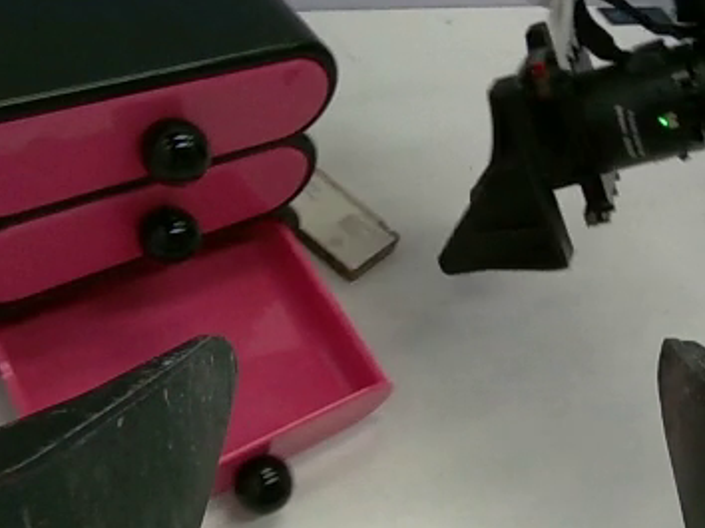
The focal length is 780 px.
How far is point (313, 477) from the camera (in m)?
0.433
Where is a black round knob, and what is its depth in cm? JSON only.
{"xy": [174, 150], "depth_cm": 33.6}
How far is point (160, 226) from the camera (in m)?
0.377
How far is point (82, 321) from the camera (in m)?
0.429
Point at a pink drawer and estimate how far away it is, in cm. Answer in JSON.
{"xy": [44, 252], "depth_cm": 35.4}
